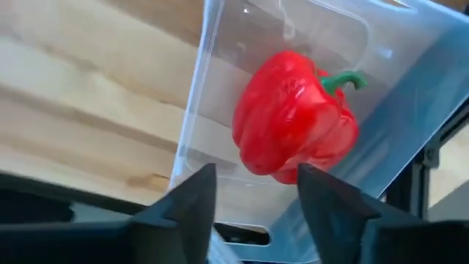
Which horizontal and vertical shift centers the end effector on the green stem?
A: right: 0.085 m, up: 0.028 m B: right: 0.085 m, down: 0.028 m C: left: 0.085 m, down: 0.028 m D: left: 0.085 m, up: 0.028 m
A
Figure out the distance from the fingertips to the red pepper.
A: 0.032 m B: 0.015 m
A
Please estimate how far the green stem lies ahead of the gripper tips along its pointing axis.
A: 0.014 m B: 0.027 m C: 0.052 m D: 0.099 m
D
